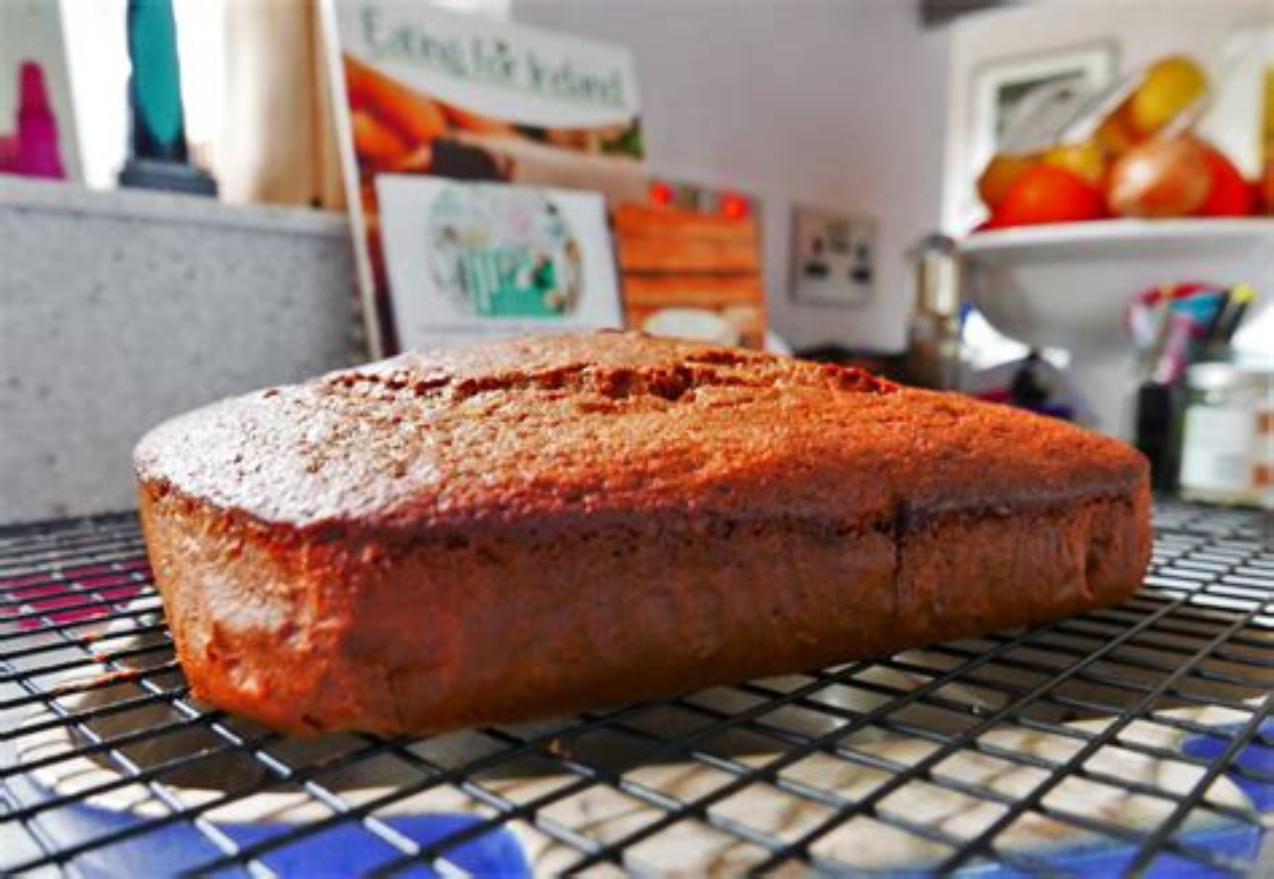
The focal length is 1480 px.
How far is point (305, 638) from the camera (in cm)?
55.8
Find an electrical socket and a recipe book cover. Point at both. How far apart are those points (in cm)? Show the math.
Electrical socket: at (831, 256), depth: about 129.7 cm
Recipe book cover: at (495, 259), depth: about 95.1 cm
Gap across the image: about 26.5 cm
Depth gap = 129.7 - 95.1 = 34.6 cm
Total distance = sqrt(gap across the image^2 + depth gap^2) = sqrt(26.5^2 + 34.6^2) = 43.6 cm
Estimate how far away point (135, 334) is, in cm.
86.7
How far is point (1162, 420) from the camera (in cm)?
102.6
